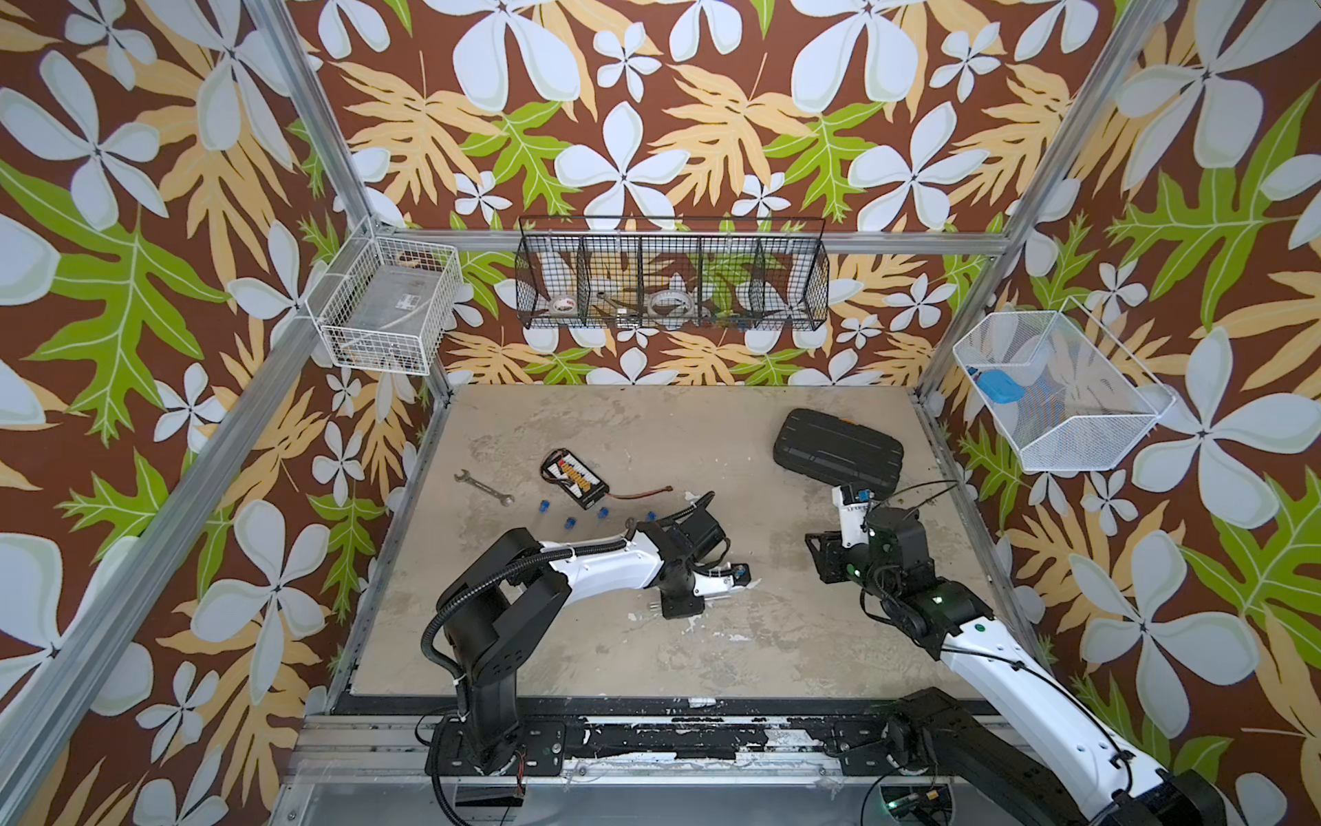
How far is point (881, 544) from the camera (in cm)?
62.9
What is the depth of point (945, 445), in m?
1.191
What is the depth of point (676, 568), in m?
0.671
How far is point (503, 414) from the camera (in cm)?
118.5
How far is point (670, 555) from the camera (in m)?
0.649
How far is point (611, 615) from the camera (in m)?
0.888
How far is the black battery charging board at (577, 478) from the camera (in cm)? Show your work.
Actual size ~ 14.6 cm
Edges: (553, 455), (601, 502)
Size in the image = sqrt((601 - 553)**2 + (502 - 455)**2) = 67 px
Focal length ~ 500 px
Depth = focal length * actual size / size in the image = 500 * 14.6 / 67 = 109.0 cm
